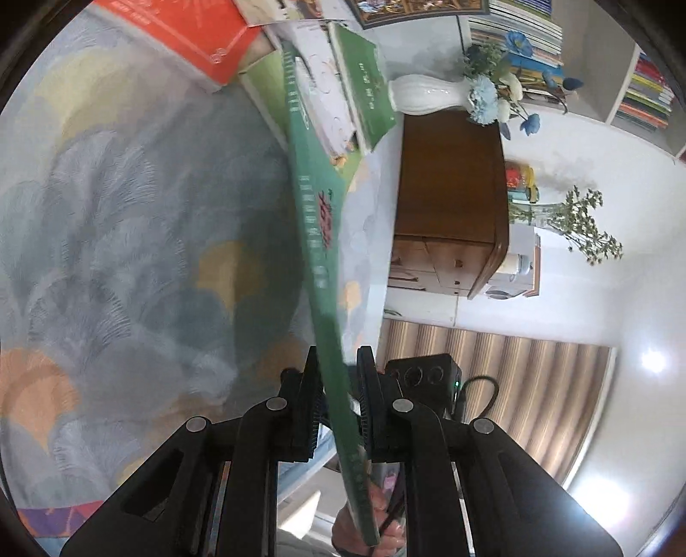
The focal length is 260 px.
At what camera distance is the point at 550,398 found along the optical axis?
1.262m

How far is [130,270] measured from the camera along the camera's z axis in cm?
9.6

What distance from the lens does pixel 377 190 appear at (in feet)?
1.310

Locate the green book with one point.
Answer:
(319, 239)

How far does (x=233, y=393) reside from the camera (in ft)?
0.554

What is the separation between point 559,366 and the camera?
4.157ft

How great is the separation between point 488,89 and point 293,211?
17.96 inches

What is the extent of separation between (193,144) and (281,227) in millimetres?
96

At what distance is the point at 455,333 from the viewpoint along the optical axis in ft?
5.323

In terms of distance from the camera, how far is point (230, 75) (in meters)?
0.115

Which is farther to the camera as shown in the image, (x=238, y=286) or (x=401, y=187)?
(x=401, y=187)

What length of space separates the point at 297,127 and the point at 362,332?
12.64 inches

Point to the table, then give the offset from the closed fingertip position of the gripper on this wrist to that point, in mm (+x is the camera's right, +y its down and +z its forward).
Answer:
(129, 239), offset (-98, -56, -37)

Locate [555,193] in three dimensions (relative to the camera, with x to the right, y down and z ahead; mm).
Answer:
(826, -351, 710)

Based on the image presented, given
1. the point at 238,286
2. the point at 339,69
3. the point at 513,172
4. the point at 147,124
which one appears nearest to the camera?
the point at 147,124

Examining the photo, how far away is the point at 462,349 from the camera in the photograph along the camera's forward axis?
1.591 meters

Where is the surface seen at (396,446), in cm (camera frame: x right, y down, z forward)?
(1.7, 4.8, 6.7)

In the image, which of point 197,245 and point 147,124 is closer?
point 147,124

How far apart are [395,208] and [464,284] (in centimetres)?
64.2
